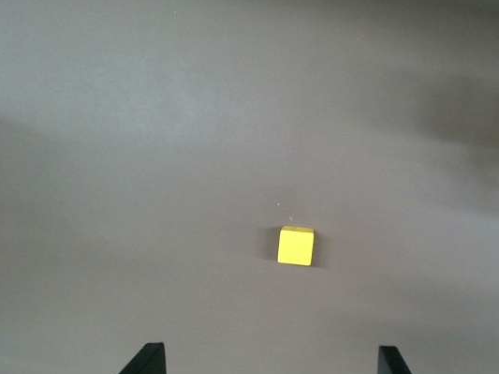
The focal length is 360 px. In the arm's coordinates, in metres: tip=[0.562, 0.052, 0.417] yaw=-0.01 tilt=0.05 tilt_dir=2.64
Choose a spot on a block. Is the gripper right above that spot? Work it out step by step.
Block: at (295, 246)
Where the gripper would land: (299, 239)
Gap right in the image ≈ -0.007 m
Gap up in the image ≈ -0.010 m
Image right, in the arm's axes = (cos(yaw), sin(yaw)) = (cos(-0.01), sin(-0.01)) = (1.000, -0.010)
Image up, in the arm's axes = (-sin(yaw), cos(yaw)) = (0.010, 1.000)
Move = gap right · image right + gap up · image up = -0.007 · (1.000, -0.010) + (-0.010) · (0.010, 1.000) = (-0.007, -0.010) m
Target = tip + move = (0.562, 0.052) + (-0.007, -0.010) = (0.555, 0.042) m
Length of the move = √((-0.007)² + (-0.010)²) = 0.012 m
Lined up (within 0.02 m)? 0.012 < 0.02, so yes
